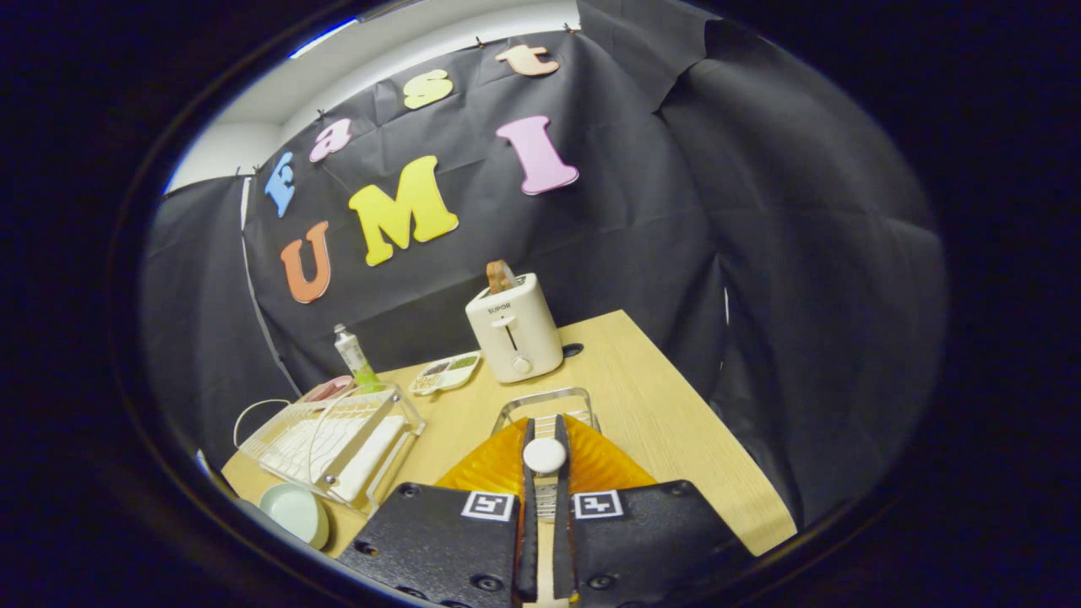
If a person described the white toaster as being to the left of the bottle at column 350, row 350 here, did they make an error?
yes

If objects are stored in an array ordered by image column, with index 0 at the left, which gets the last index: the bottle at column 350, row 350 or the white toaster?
the white toaster

